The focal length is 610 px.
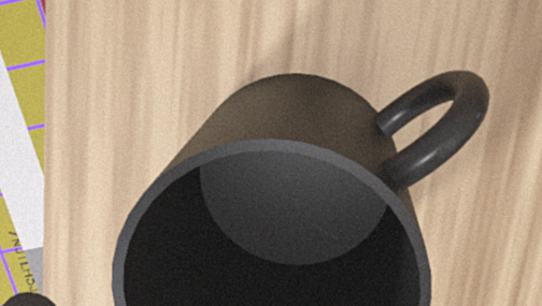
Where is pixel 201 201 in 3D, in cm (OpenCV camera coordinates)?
(-2.7, 1.9, 25.0)

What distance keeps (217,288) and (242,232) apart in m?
0.04

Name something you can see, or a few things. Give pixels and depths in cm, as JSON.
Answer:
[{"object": "mug", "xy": [289, 234], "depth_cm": 25.5}]

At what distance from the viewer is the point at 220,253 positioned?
0.24 m

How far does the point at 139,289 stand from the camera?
17.8 centimetres

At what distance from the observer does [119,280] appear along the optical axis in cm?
16.6

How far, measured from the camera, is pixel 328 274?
24.5 cm

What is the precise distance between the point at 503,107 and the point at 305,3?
8.8 centimetres

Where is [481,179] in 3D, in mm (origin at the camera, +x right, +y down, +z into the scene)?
(86, 11, 243)

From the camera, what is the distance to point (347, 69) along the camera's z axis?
0.773ft

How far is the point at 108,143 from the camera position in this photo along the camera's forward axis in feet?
0.84

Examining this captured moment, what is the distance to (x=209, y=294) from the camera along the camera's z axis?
217mm

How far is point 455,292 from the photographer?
259 millimetres
